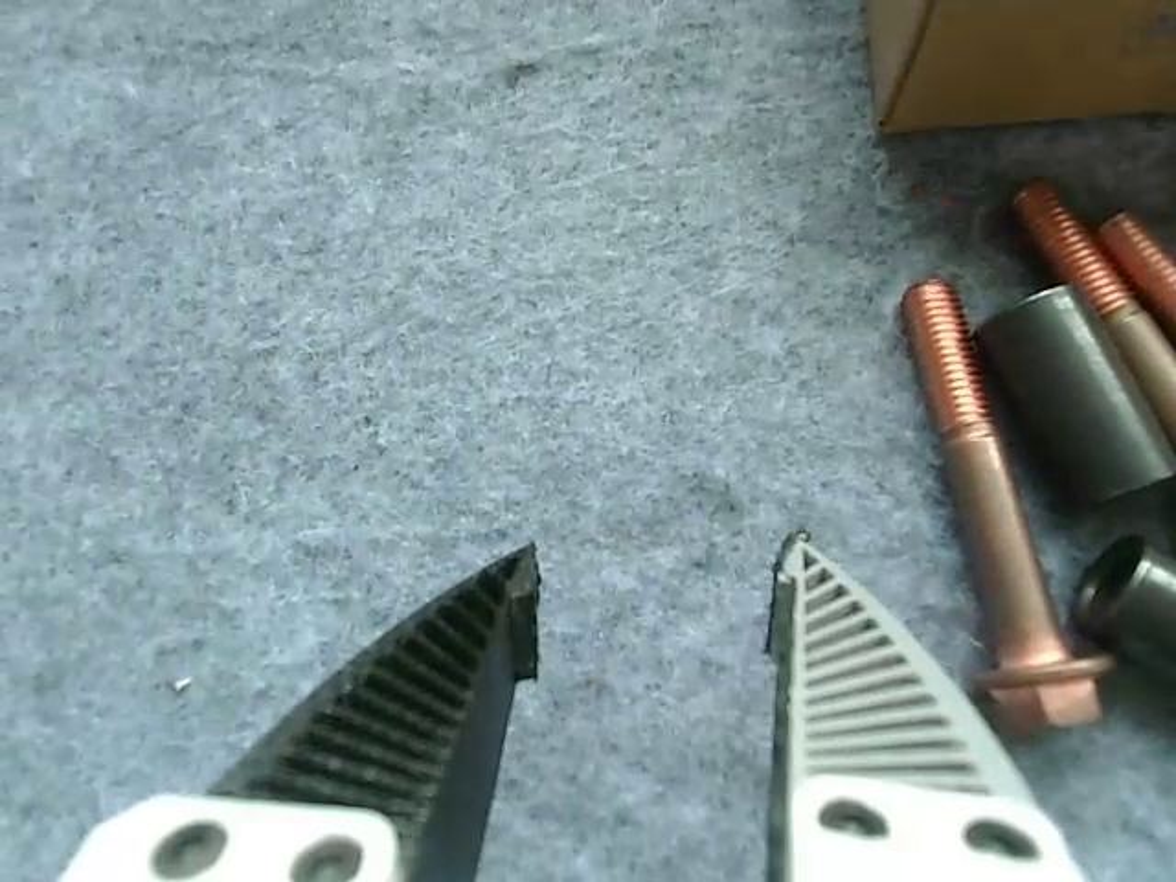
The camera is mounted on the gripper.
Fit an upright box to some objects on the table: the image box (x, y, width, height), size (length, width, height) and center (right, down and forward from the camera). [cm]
- copper bolt: [902, 279, 208, 454]; [7.3, 1.6, 1.5]; [6.5, 0.8, 13.5] cm

